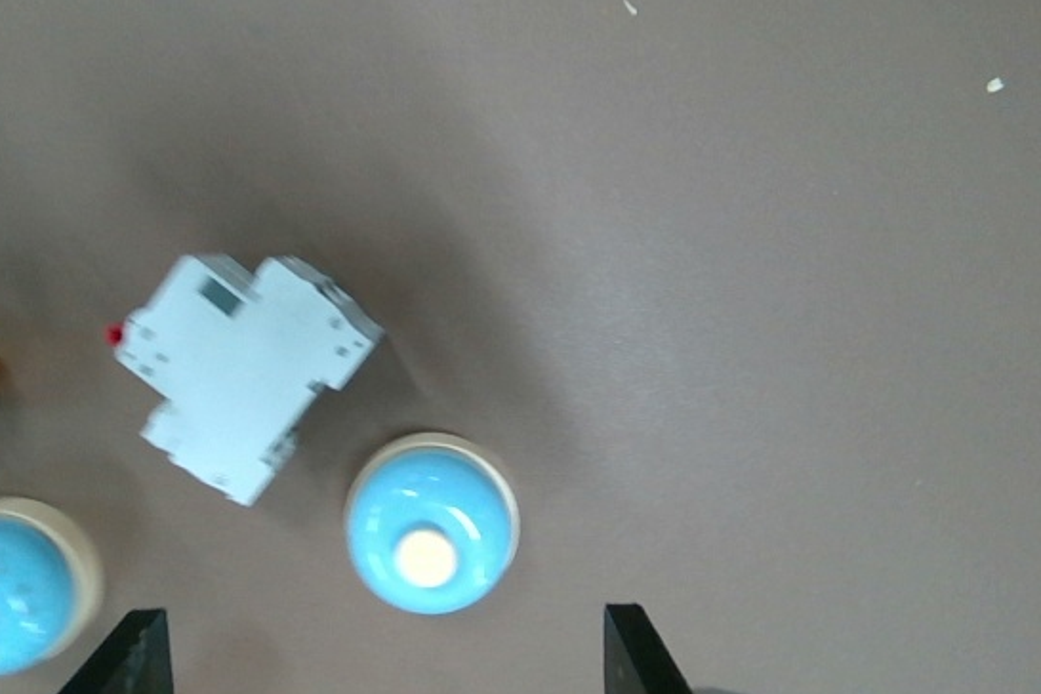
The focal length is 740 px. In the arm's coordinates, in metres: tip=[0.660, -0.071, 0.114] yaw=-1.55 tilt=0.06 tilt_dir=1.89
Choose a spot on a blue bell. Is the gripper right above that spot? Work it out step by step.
Blue bell: at (431, 525)
Spot straight below the gripper: (415, 494)
Offset right in the picture: about 0.006 m
Offset up in the picture: about -0.009 m
Picture right, in the arm's axes = (cos(yaw), sin(yaw)) = (cos(-1.55), sin(-1.55)) = (0.021, -1.000)
Picture up, in the arm's axes = (-sin(yaw), cos(yaw)) = (1.000, 0.021)
Move = offset right * picture right + offset up * picture up = 0.006 * (0.021, -1.000) + (-0.009) * (1.000, 0.021) = (-0.009, -0.006) m
Target = tip + move = (0.660, -0.071) + (-0.009, -0.006) = (0.651, -0.077) m
Length of the move = sqrt((-0.009)^2 + (-0.006)^2) = 0.011 m
Lined up (within 0.02 m)? 0.011 < 0.02, so yes
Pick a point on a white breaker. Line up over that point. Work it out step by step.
White breaker: at (244, 372)
Spot straight below the gripper: (415, 494)
Offset right in the picture: about -0.055 m
Offset up in the picture: about 0.042 m
Picture right, in the arm's axes = (cos(yaw), sin(yaw)) = (cos(-1.55), sin(-1.55)) = (0.021, -1.000)
Picture up, in the arm's axes = (-sin(yaw), cos(yaw)) = (1.000, 0.021)
Move = offset right * picture right + offset up * picture up = -0.055 * (0.021, -1.000) + 0.042 * (1.000, 0.021) = (0.041, 0.056) m
Target = tip + move = (0.660, -0.071) + (0.041, 0.056) = (0.701, -0.015) m
Length of the move = sqrt(0.041^2 + 0.056^2) = 0.069 m
Lined up before the move (within 0.02 m)? 0.069 >= 0.02, so no
